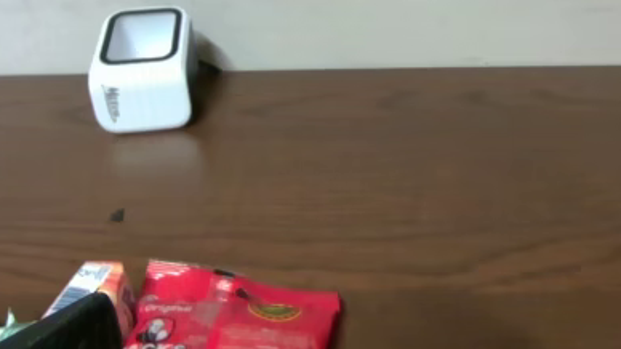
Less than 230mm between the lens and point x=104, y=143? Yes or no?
No.
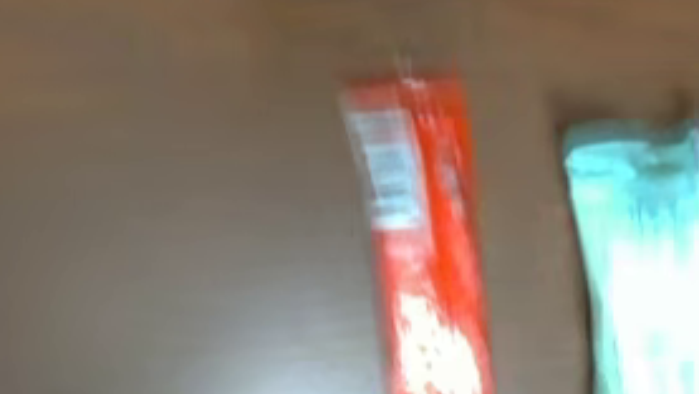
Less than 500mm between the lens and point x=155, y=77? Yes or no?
Yes.
